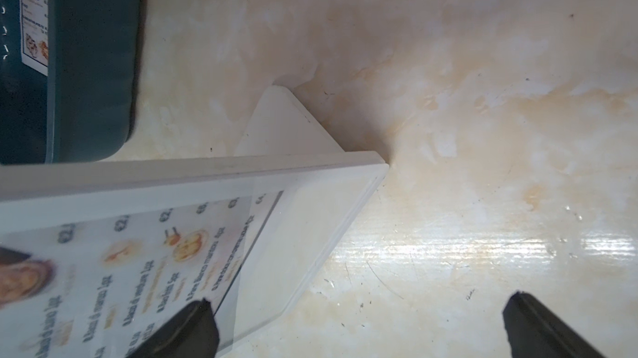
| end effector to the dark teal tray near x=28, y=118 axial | 25.0 centimetres |
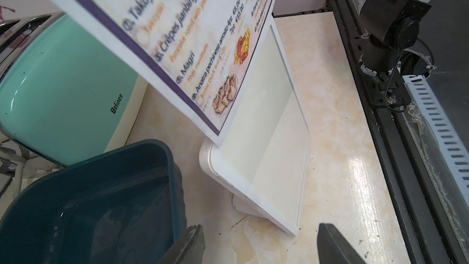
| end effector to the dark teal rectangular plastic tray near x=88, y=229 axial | 15.6 centimetres |
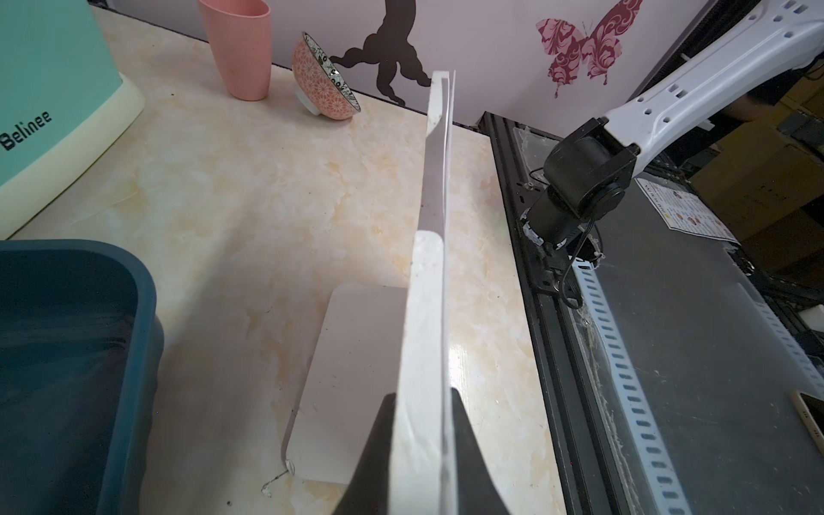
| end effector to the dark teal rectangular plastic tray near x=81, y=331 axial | 10.0 centimetres |
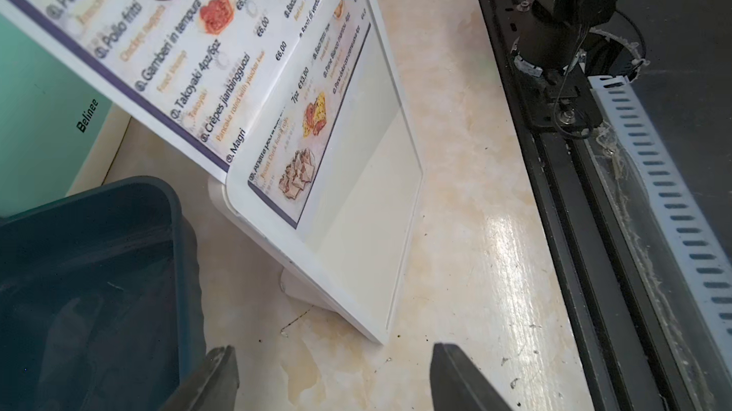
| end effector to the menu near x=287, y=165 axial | 8.2 centimetres |
